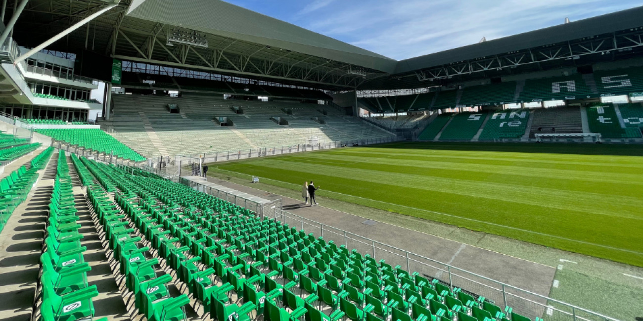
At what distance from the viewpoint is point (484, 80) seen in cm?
5659

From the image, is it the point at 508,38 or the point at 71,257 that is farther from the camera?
the point at 508,38

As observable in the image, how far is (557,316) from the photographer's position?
5371mm

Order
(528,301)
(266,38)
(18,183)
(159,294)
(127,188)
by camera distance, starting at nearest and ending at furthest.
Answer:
(159,294), (528,301), (18,183), (127,188), (266,38)

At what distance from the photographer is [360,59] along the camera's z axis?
136 ft

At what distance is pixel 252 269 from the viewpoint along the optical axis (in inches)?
215

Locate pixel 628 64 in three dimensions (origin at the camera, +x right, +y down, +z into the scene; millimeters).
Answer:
(49125, -15359, 43344)

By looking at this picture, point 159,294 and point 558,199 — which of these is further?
point 558,199

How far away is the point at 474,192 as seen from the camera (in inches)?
600

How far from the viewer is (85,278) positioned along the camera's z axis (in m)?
4.21

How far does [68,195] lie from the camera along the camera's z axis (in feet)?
28.1

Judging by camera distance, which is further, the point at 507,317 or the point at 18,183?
the point at 18,183

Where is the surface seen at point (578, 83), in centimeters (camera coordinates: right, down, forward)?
(4302, -1289, 4525)

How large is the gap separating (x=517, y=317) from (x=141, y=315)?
19.6 ft

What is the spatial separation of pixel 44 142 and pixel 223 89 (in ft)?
101

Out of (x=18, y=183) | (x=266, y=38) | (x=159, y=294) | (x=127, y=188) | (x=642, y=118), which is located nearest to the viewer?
(x=159, y=294)

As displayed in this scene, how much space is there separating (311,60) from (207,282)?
40537 mm

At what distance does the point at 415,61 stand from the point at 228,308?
50.8 metres

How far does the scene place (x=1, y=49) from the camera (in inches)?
518

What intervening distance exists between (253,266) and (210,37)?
32445 millimetres

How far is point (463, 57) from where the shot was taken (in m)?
42.3

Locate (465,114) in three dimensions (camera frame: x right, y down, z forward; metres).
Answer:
(30.20, -9.77, 56.91)

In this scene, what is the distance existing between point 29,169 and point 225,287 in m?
13.5
